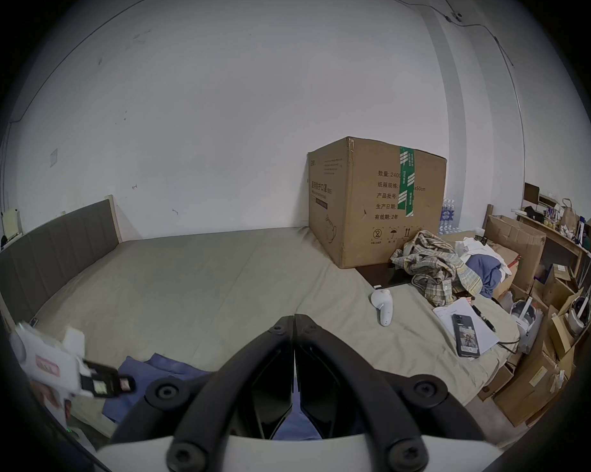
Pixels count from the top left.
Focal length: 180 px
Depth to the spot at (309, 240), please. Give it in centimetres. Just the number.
100.2
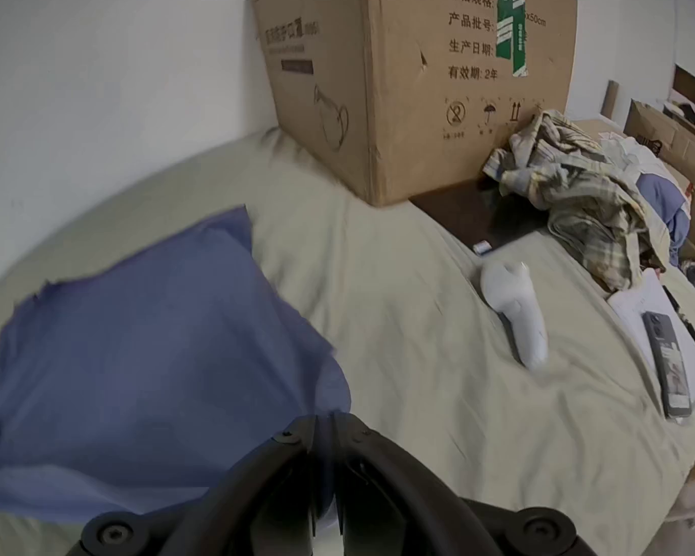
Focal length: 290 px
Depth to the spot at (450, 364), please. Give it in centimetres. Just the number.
26.3
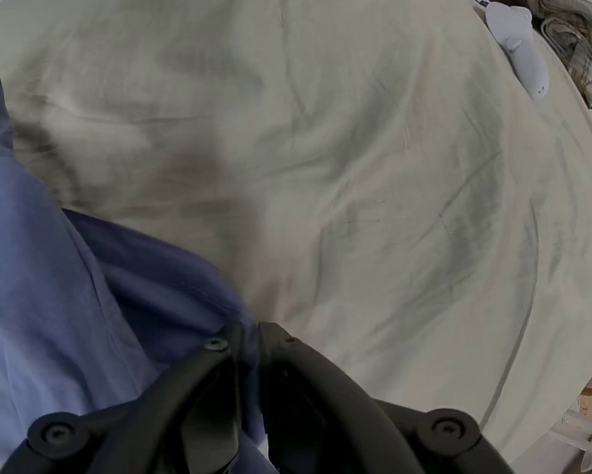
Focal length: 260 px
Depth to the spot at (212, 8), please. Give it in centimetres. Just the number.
14.1
